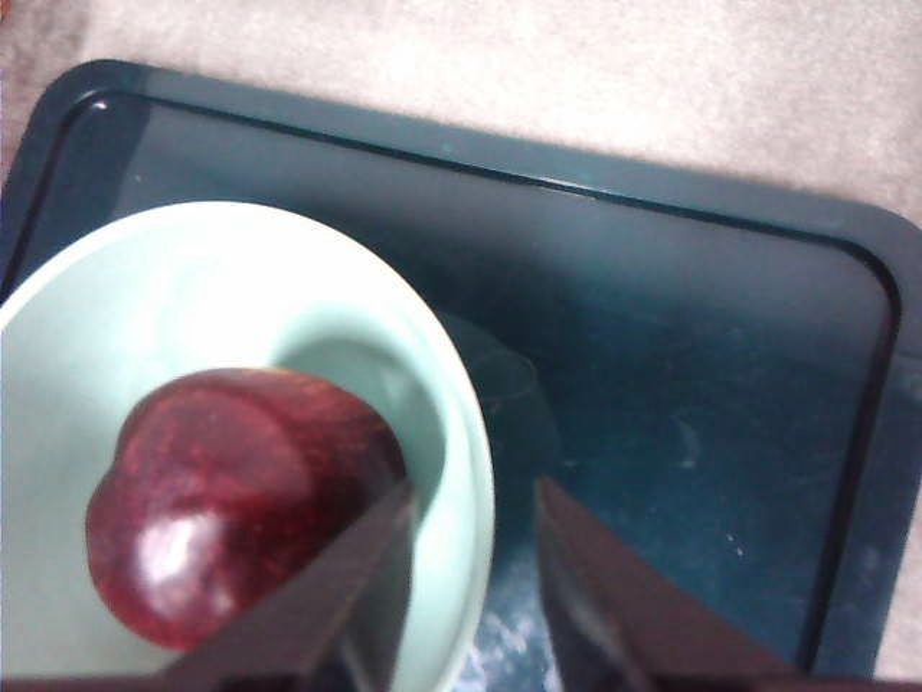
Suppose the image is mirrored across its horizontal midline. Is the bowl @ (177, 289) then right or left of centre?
left
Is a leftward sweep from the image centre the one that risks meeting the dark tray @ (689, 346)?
no
